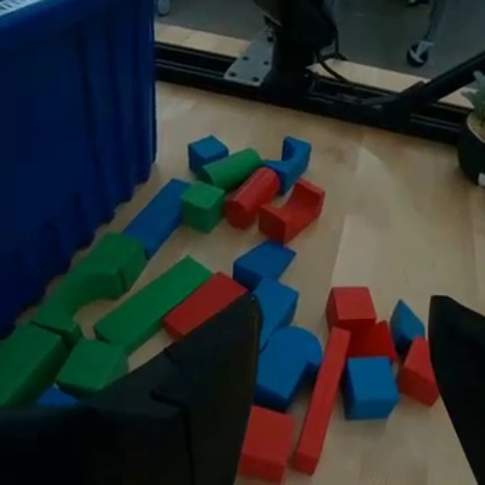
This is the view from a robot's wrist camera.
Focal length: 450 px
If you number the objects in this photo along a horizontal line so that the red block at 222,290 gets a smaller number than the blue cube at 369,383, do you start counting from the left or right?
left
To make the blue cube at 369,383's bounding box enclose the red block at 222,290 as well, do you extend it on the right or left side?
left
